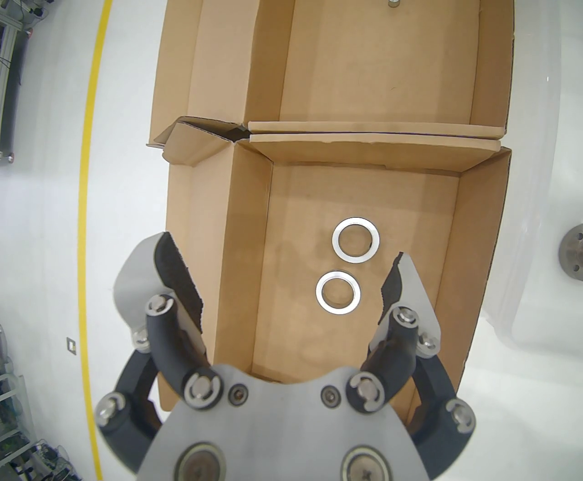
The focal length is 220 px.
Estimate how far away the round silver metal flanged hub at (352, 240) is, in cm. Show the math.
Actual size ≈ 4.9 cm
Opposite edges: (332, 240), (379, 240)
Size in the image = 379 - 332 = 47 px
Distance = focal length * actual size / size in the image = 220 * 4.9 / 47 = 22.9 cm
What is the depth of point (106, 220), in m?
1.358
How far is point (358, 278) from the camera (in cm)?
24.8
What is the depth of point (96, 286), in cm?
143.8
